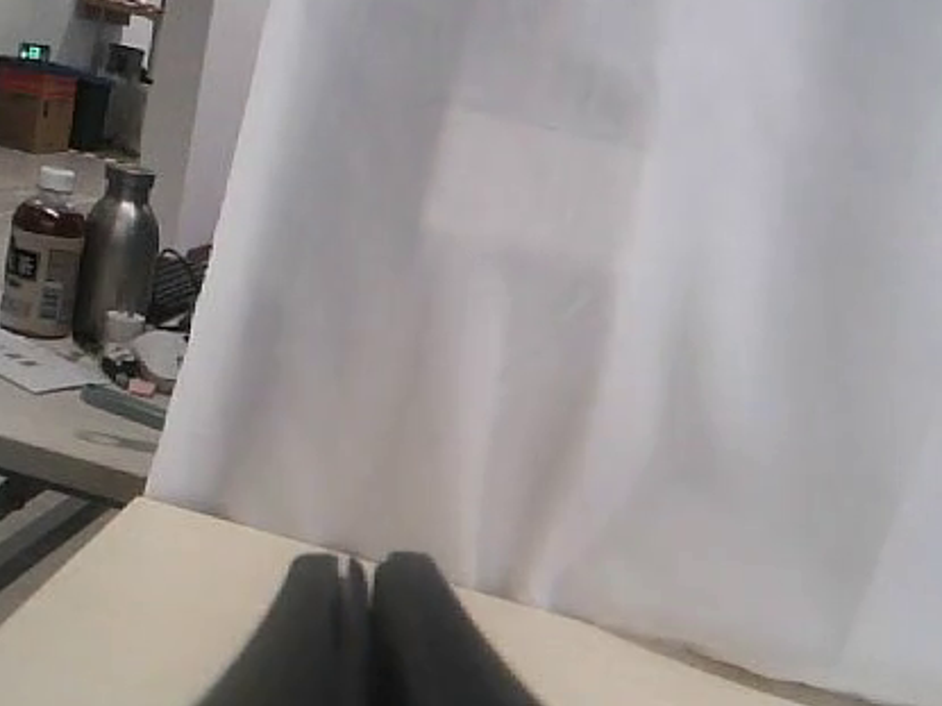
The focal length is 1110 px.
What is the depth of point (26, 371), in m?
0.949
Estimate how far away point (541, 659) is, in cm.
65.4
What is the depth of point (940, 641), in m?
0.666
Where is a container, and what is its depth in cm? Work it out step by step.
Pixel: (46, 244)
Opposite edges: (33, 333), (57, 169)
Size in the image = √((57 - 33)² + (333 - 169)²) = 166 px
Physical size ≈ 15.5 cm
Distance from the camera = focal length · physical size / size in the image = 1110 · 15.5 / 166 = 103.6 cm
